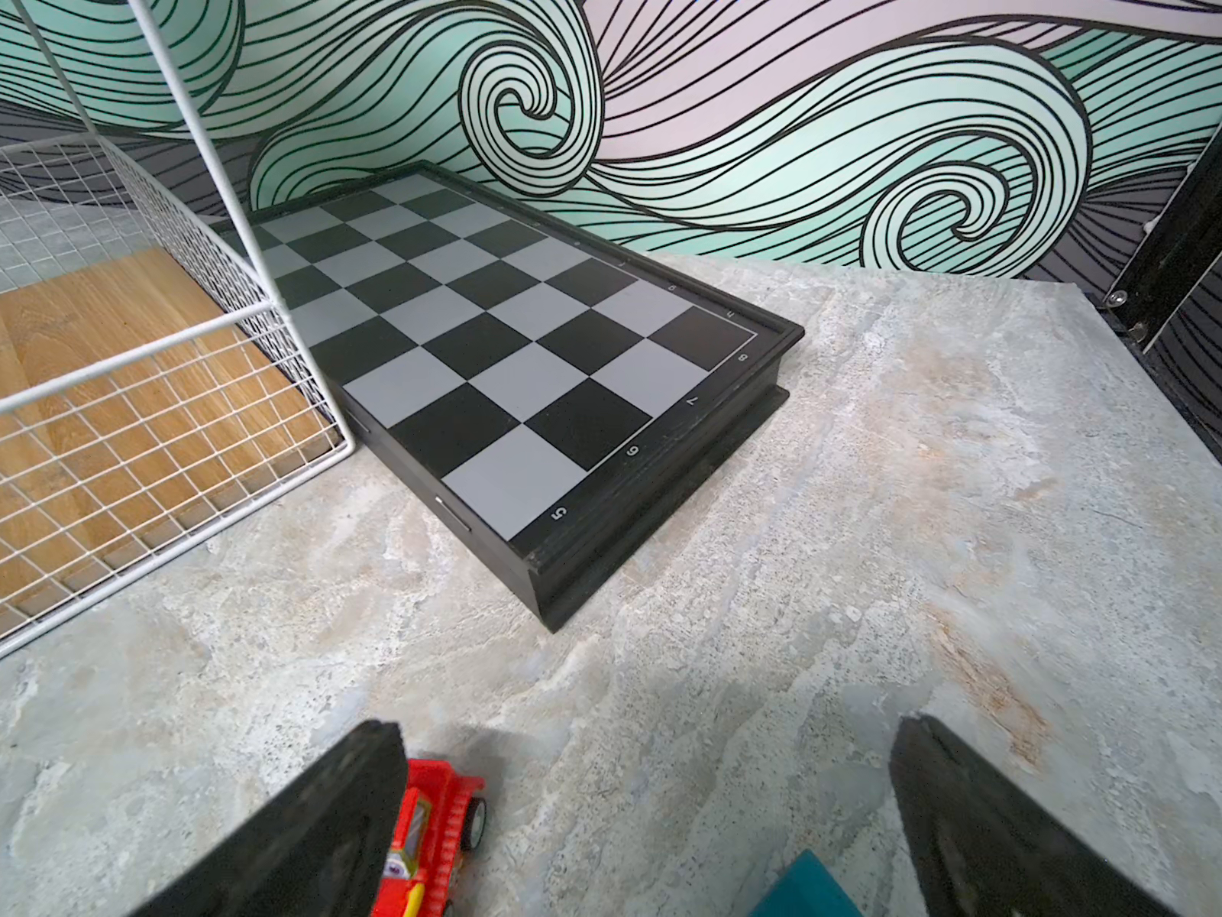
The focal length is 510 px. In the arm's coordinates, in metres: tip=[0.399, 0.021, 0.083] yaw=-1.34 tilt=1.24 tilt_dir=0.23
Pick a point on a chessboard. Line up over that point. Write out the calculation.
Chessboard: pixel (545, 374)
Where the gripper would land: (634, 846)
Offset right in the picture ≈ -0.043 m
Offset up in the picture ≈ 0.174 m
Picture right, in the arm's axes = (cos(yaw), sin(yaw)) = (cos(-1.34), sin(-1.34)) = (0.229, -0.973)
Picture up, in the arm's axes = (-sin(yaw), cos(yaw)) = (0.973, 0.229)
Move = offset right × picture right + offset up × picture up = -0.043 × (0.229, -0.973) + 0.174 × (0.973, 0.229) = (0.159, 0.082) m
Goal = tip + move = (0.399, 0.021) + (0.159, 0.082) = (0.558, 0.103) m
Distance to move = √(0.159² + 0.082²) = 0.179 m
Lined up to begin with (within 0.02 m)? 0.179 ≥ 0.02, so no
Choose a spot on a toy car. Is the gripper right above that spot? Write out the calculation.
Toy car: pixel (444, 810)
Where the gripper would land: (634, 846)
Offset right in the picture ≈ -0.054 m
Offset up in the picture ≈ 0.005 m
Picture right, in the arm's axes = (cos(yaw), sin(yaw)) = (cos(-1.34), sin(-1.34)) = (0.229, -0.973)
Picture up, in the arm's axes = (-sin(yaw), cos(yaw)) = (0.973, 0.229)
Move = offset right × picture right + offset up × picture up = -0.054 × (0.229, -0.973) + 0.005 × (0.973, 0.229) = (-0.008, 0.054) m
Goal = tip + move = (0.399, 0.021) + (-0.008, 0.054) = (0.391, 0.075) m
Distance to move = √((-0.008)² + 0.054²) = 0.055 m
Lined up (within 0.02 m)? 0.055 ≥ 0.02, so no
